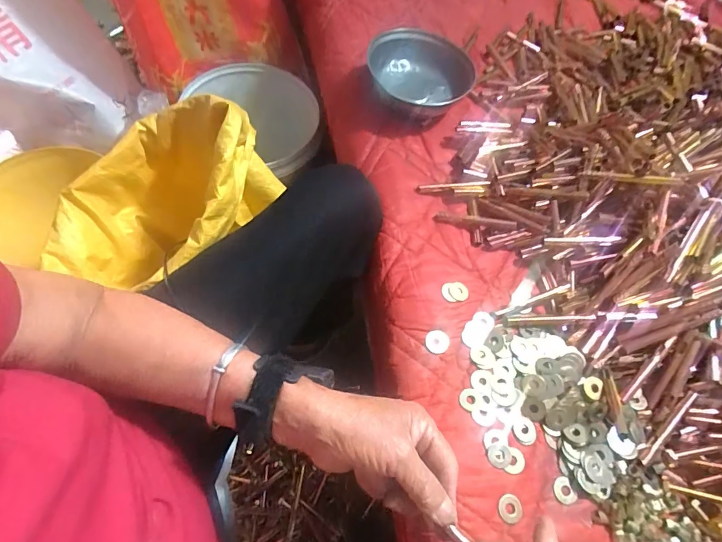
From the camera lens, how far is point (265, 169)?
59.9 centimetres

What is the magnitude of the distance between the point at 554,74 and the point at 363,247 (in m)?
0.399

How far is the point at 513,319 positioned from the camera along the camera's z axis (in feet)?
1.437

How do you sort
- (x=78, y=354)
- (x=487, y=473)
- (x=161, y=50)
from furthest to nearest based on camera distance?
(x=161, y=50), (x=487, y=473), (x=78, y=354)

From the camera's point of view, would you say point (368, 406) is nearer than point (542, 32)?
Yes

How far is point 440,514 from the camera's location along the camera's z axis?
0.920 feet

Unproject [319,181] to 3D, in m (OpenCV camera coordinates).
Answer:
(-0.043, -0.094, 0.431)

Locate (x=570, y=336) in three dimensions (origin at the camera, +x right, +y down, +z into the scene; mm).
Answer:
(221, 69, 434)

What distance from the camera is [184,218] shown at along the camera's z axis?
693 mm

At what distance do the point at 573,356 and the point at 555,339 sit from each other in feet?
0.075

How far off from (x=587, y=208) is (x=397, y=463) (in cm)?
35.7

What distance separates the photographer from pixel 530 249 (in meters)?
0.476

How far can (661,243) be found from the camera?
17.07 inches

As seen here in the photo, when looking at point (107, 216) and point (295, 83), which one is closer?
point (107, 216)

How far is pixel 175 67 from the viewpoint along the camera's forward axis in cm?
82.5

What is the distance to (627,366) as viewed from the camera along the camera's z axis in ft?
1.399

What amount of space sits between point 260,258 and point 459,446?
0.913 ft

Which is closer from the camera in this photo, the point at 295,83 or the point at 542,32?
the point at 542,32

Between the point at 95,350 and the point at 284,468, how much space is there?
1.489ft

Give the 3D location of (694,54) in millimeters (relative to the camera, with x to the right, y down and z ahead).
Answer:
(525, -341, 646)

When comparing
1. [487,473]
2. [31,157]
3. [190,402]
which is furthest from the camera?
[31,157]

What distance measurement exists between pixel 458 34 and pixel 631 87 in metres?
0.282

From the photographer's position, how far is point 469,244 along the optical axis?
0.478m
